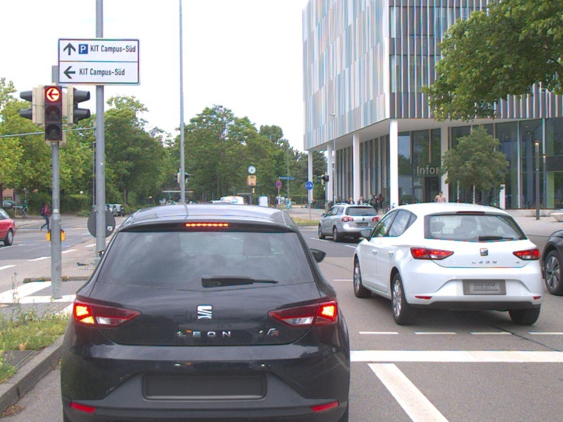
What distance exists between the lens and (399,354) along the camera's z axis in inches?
291

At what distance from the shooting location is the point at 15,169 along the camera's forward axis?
67.5 meters

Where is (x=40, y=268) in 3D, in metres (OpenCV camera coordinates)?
(-5.80, 1.31, 17.94)

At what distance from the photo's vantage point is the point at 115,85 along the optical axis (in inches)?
620

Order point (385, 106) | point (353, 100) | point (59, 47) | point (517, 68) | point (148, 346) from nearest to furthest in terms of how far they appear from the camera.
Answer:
point (148, 346) → point (59, 47) → point (517, 68) → point (385, 106) → point (353, 100)

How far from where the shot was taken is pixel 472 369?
25.0ft

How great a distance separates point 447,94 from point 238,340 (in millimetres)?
22703

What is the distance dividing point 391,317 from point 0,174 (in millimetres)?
51867

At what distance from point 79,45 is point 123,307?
1272cm

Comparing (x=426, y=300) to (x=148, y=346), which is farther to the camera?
(x=426, y=300)

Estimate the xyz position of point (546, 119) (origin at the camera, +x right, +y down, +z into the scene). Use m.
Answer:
(24.34, -8.08, 70.08)

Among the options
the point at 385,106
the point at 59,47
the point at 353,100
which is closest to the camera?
the point at 59,47

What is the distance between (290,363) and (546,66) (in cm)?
2213

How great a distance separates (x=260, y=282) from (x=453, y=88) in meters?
22.3

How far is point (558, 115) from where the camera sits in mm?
67802

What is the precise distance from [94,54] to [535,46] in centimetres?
1473

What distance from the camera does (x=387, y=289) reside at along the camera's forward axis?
10.0 metres

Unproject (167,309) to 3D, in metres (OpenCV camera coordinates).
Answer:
(-0.62, 0.50, 4.04)

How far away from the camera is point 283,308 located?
13.3ft

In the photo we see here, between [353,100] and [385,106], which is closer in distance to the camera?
[385,106]

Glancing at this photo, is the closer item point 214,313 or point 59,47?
point 214,313

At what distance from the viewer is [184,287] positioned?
13.4 feet

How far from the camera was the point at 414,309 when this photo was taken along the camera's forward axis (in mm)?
8768
